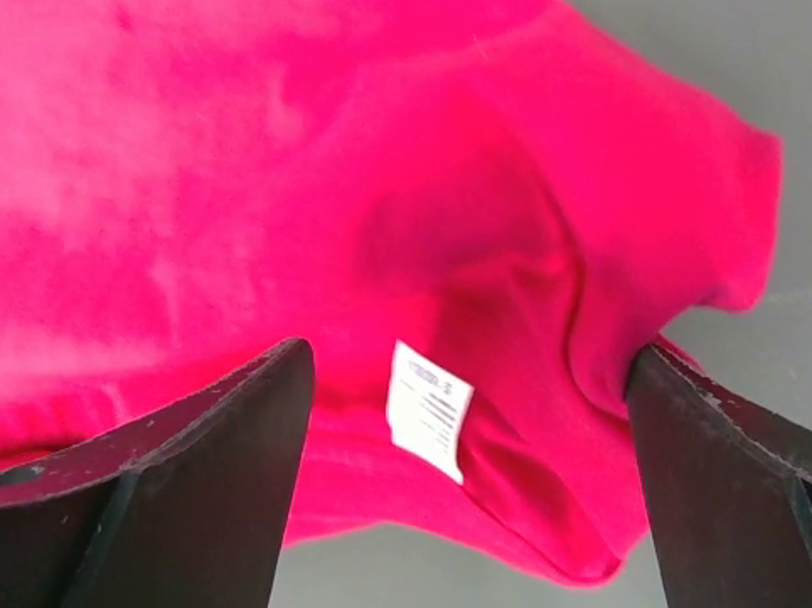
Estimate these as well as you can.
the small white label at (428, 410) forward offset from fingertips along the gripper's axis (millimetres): 6
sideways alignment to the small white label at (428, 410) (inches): left: 0.4
